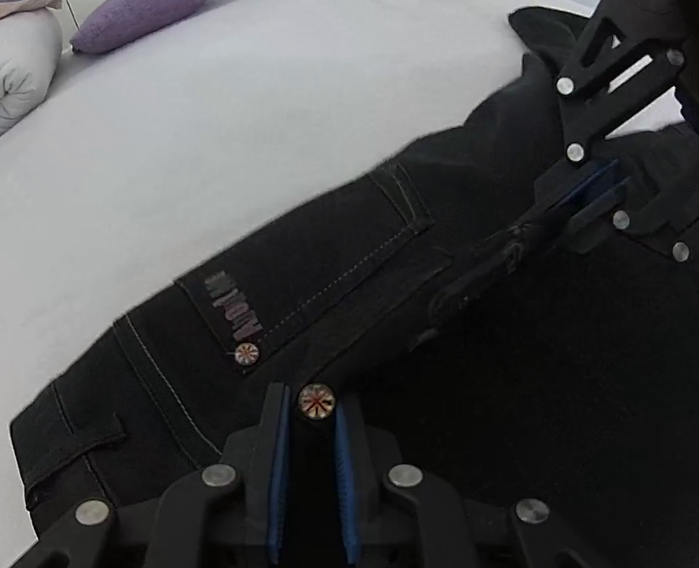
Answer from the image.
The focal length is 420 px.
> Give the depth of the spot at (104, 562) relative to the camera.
5.0 centimeters from the camera.
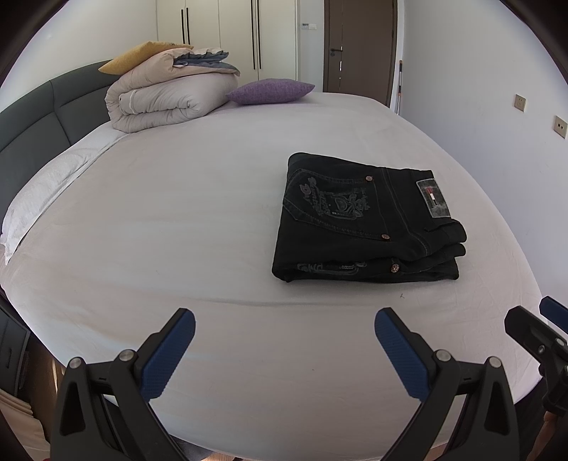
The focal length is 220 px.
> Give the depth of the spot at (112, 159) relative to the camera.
61.7 centimeters from the camera.
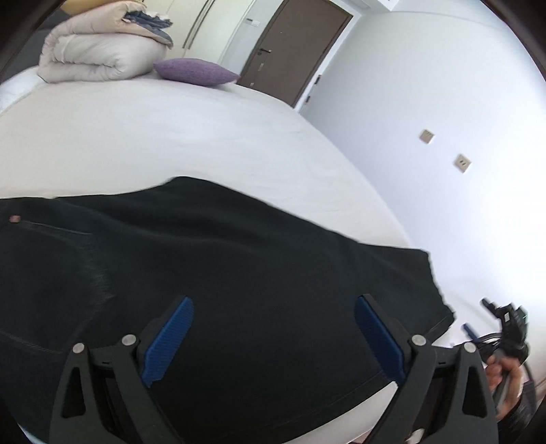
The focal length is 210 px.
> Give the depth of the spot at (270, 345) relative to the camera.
13.7 centimeters from the camera.
